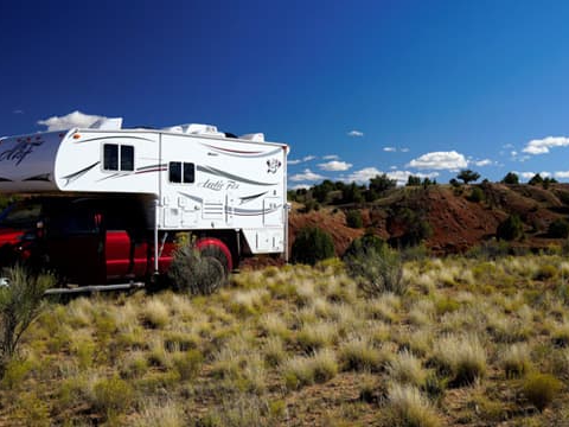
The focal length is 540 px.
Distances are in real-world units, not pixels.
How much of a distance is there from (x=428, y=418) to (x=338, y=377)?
1718mm

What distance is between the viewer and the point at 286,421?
496cm

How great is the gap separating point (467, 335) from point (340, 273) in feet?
26.3

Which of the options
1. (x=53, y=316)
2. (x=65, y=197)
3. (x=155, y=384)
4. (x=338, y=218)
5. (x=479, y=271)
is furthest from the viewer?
(x=338, y=218)

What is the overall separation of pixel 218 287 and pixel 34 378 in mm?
5781

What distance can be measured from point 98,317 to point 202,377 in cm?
390

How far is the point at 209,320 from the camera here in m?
9.35

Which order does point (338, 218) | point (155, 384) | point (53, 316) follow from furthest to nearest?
point (338, 218) > point (53, 316) > point (155, 384)

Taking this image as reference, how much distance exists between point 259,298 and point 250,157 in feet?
12.1

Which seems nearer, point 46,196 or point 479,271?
point 46,196

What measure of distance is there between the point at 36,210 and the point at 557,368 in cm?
954

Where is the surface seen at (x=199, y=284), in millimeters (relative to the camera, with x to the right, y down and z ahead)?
(-1774, 1489, 11551)

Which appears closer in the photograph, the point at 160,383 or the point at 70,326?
the point at 160,383

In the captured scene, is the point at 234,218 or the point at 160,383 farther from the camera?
the point at 234,218

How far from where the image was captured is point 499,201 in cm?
4013

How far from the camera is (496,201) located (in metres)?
40.3

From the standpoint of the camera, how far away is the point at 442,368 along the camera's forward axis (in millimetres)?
6224

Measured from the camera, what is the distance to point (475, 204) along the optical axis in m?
39.1

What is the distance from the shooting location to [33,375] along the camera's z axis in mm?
6587

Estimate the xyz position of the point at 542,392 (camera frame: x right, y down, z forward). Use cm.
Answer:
(245, 169, 501)

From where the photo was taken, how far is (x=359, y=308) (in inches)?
387

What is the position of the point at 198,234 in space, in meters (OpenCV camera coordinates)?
(-1.96, 0.48, 12.58)

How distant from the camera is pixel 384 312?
9360 mm
